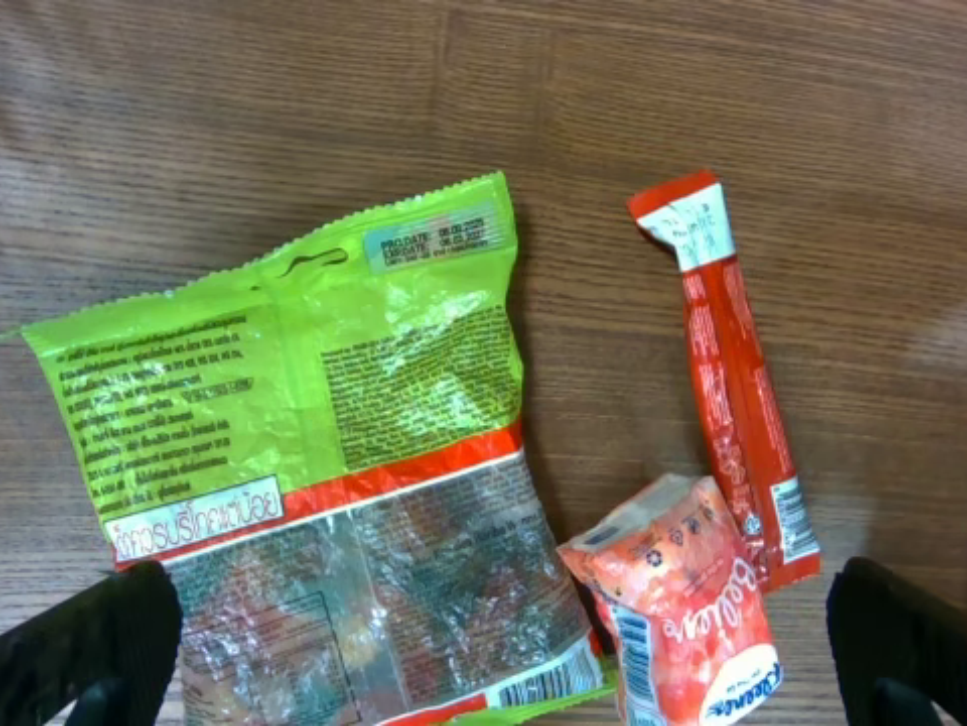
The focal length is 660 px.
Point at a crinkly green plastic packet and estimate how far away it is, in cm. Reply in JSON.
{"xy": [293, 364], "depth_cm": 19.2}
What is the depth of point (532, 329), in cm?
22.7
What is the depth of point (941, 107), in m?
0.26
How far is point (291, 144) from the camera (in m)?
0.21
